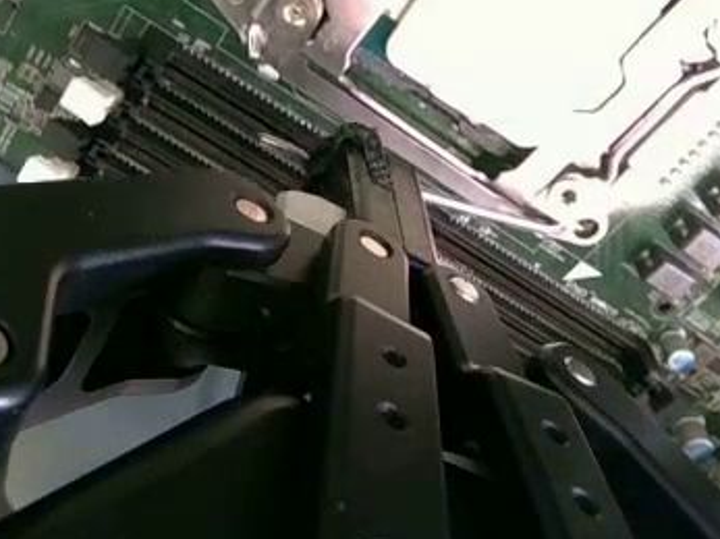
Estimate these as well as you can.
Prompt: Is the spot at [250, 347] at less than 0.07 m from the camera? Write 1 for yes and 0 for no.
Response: 0

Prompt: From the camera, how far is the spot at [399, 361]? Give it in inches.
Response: 3.8 in.

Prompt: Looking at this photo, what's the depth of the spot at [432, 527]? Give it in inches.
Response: 2.9 in.

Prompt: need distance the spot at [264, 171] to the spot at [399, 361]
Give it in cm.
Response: 9.0 cm.

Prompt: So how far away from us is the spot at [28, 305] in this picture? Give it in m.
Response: 0.079 m.

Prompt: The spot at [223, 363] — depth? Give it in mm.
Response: 114 mm.

